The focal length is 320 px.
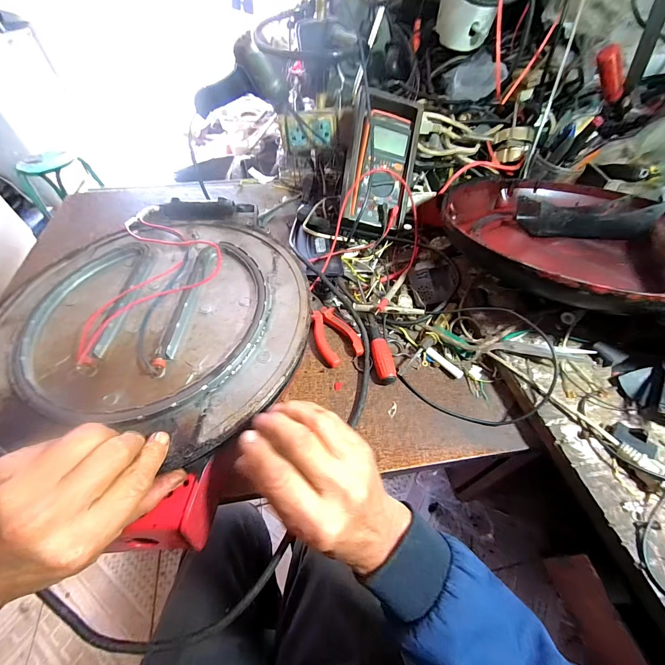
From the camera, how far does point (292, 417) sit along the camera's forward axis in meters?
0.238

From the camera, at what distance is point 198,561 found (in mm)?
535

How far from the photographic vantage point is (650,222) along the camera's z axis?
1.352 ft

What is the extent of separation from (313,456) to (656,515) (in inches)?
12.01

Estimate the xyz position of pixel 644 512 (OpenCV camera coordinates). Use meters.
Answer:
(0.268, 0.155, 0.272)

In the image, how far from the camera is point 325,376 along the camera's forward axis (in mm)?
392

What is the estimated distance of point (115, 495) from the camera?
7.86 inches

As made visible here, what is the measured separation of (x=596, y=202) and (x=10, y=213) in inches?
89.73

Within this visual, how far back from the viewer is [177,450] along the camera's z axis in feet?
0.819

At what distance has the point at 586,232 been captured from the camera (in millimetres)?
429

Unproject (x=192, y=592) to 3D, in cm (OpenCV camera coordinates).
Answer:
(-22.8, 42.2, 51.3)

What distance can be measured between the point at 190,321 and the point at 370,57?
0.732 meters

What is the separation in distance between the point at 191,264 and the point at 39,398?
0.194 m

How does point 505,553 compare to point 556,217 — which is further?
point 505,553

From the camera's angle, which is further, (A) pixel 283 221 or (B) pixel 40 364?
(A) pixel 283 221

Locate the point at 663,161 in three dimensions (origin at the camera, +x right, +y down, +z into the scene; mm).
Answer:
(560, -289, 534)

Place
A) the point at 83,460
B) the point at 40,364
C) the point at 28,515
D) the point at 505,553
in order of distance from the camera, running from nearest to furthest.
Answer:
1. the point at 28,515
2. the point at 83,460
3. the point at 40,364
4. the point at 505,553

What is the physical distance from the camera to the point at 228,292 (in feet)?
1.170

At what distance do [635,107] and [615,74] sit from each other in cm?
6.6

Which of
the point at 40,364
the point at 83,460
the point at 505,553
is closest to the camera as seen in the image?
the point at 83,460

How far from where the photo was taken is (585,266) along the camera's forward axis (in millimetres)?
403

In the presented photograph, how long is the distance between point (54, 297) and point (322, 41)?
0.522 m

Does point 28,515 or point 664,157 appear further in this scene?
point 664,157
